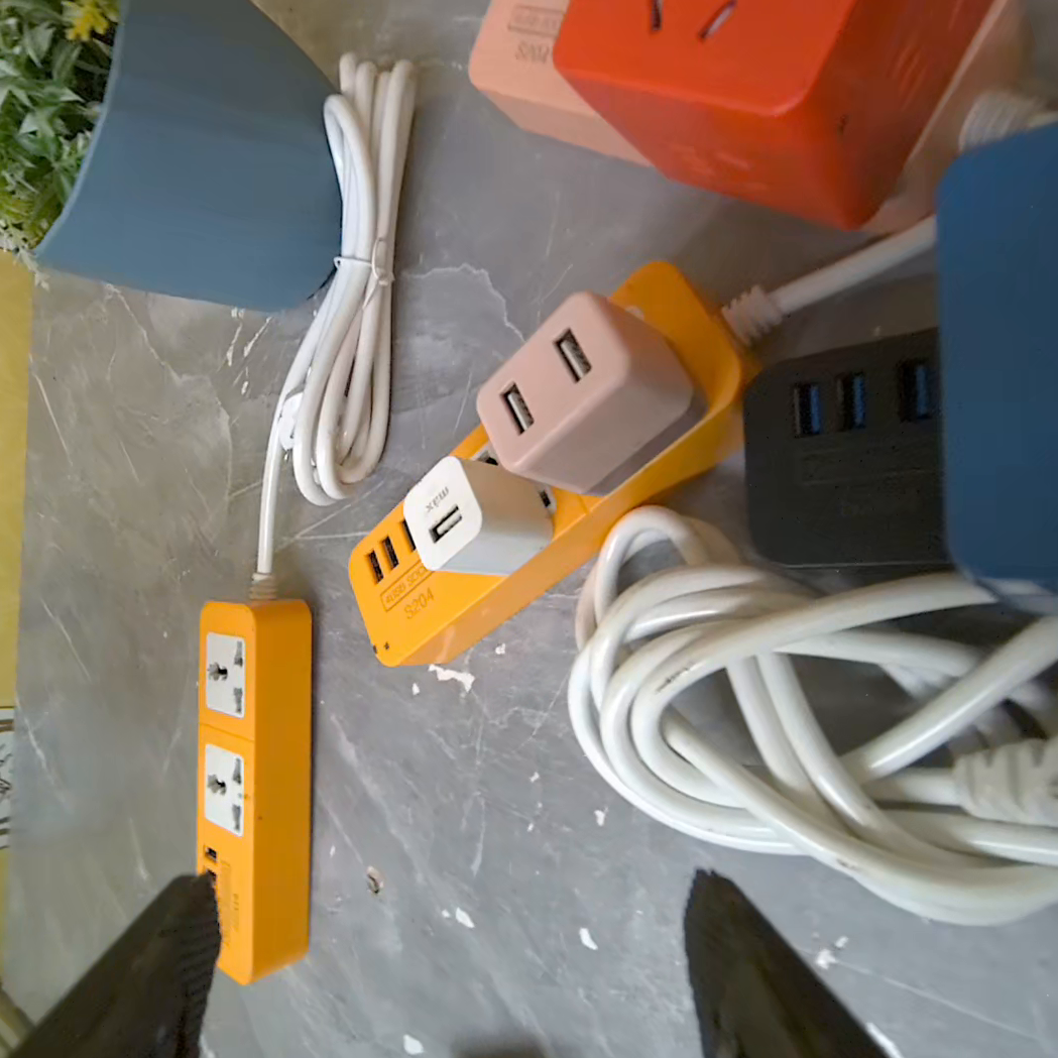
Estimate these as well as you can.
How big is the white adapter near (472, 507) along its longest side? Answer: 46 mm.
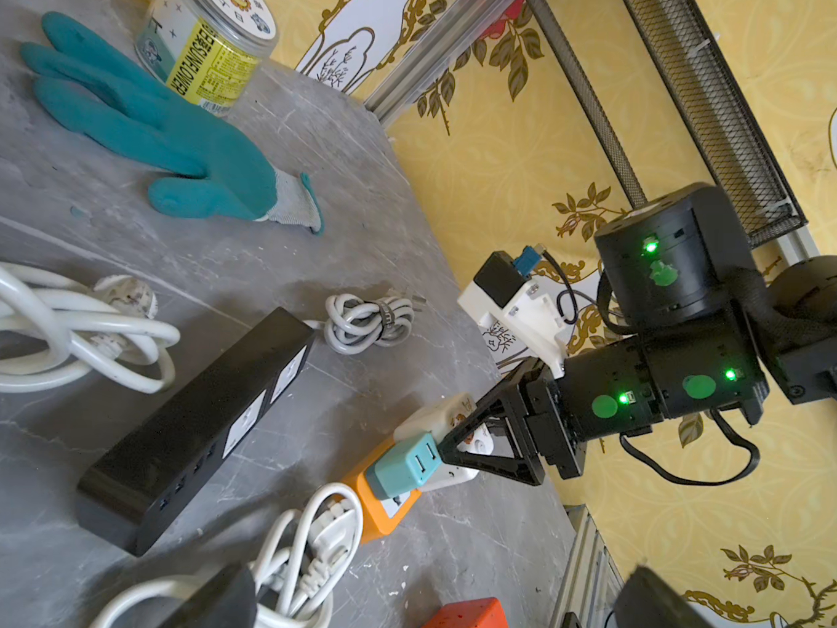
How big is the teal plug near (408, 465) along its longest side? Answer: 56 mm.
